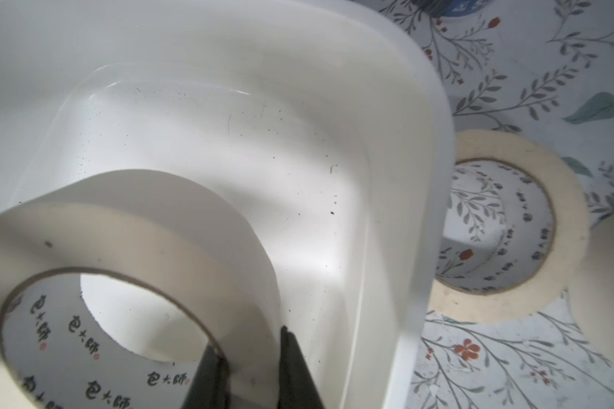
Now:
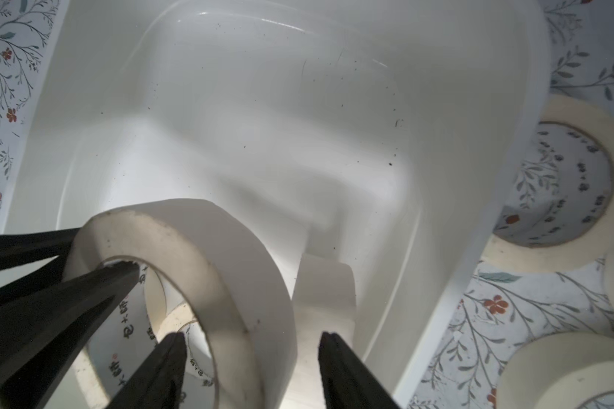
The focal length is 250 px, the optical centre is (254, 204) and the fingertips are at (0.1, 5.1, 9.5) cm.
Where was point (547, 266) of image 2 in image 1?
[506, 314]
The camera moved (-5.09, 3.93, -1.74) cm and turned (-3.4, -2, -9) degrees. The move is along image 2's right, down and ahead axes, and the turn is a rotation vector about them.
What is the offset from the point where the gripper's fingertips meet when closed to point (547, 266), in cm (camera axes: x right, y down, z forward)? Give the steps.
Same point in image 1: (506, 314)
Lens distortion: small
Without the rotation = (506, 314) rotated by (3.4, 2, 9) degrees = (497, 339)
Parallax in y = 339 − 266 = 73 px
Pixels from centre = 339 − 204 = 135 px
Depth = (focal length × move down − pixels from centre × move ahead) ÷ parallax = (250 × 3.93 − 135 × (-1.74)) ÷ 73 = (982.5 − (-234.9)) ÷ 73 = 1217.4 ÷ 73 = 16.7 cm
Right of the camera ≈ 19.6 cm
Down from the camera ≈ 3.9 cm
From the fingertips = (right, down, depth) − fingertips = (19.6, 3.9, 16.7) − (0.1, 5.1, 9.5) = (19.5, -1.2, 7.2) cm
Between the fingers? no
